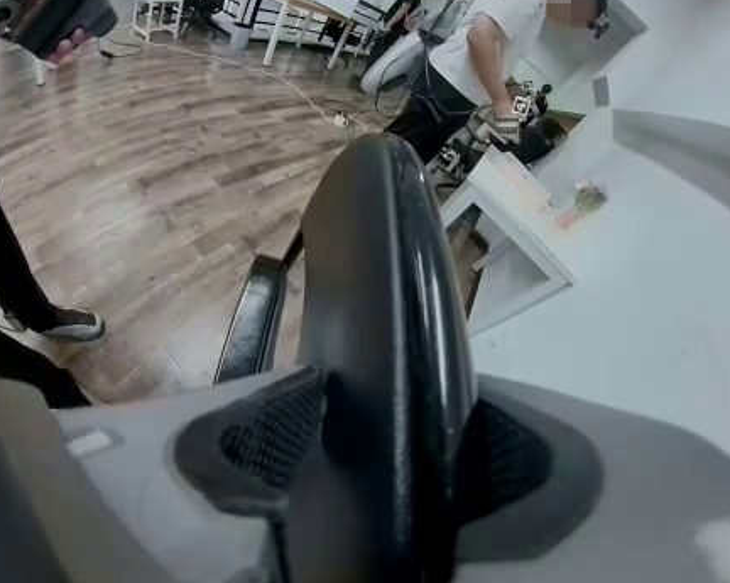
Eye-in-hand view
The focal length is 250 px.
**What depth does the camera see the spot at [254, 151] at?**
~1.4 m

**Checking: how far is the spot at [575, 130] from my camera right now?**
~1.3 m

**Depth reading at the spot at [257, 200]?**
~1.3 m

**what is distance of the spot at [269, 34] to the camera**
~2.2 m

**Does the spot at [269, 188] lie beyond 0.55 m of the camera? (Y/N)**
Y

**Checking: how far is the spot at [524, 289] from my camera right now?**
~1.1 m

